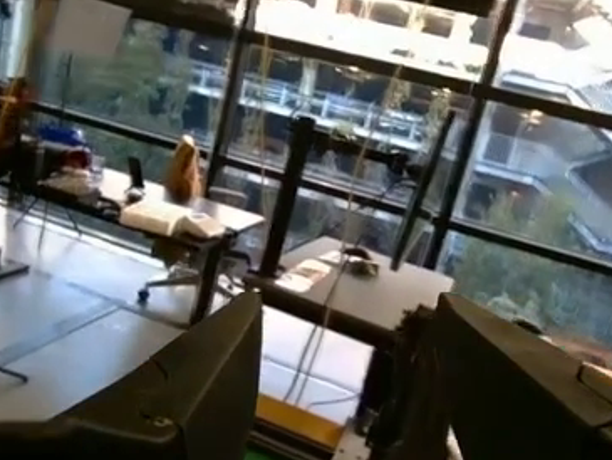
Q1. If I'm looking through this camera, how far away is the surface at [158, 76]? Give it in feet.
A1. 12.3 ft

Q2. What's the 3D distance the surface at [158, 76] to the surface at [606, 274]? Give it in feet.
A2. 10.5 ft

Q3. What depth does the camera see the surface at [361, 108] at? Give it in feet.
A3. 11.4 ft

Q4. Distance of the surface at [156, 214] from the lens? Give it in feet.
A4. 7.6 ft

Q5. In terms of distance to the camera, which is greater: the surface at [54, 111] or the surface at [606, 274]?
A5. the surface at [54, 111]

